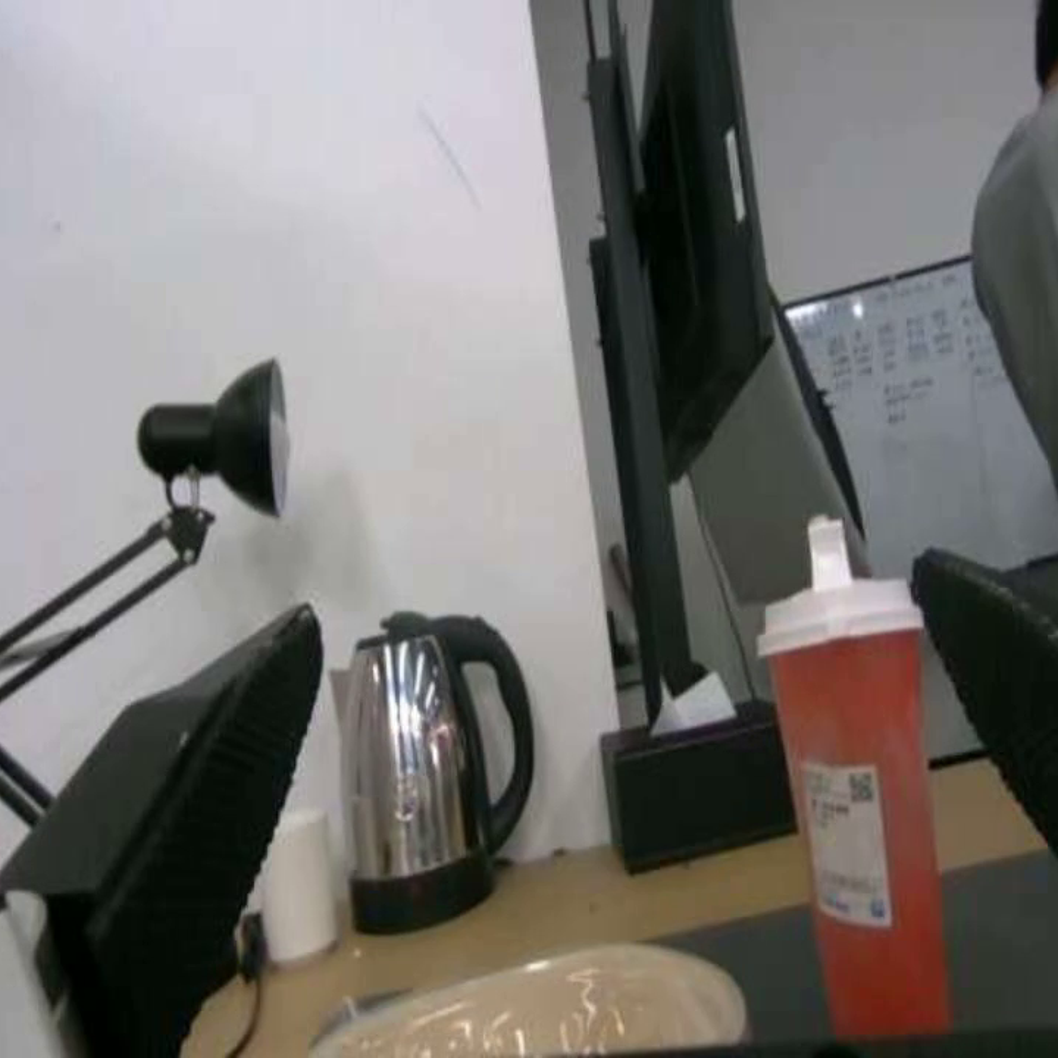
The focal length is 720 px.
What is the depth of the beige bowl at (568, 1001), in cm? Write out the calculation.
Physical size ≈ 19.1 cm
Edge pixels: (368, 1014), (739, 991)
Size in the image = √((739 − 368)² + (1014 − 991)²) = 372 px
Depth = focal length × physical size ÷ size in the image = 720 × 19.1 ÷ 372 = 37.0 cm
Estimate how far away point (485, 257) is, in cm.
90.4
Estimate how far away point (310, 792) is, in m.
0.882
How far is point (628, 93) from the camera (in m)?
1.052
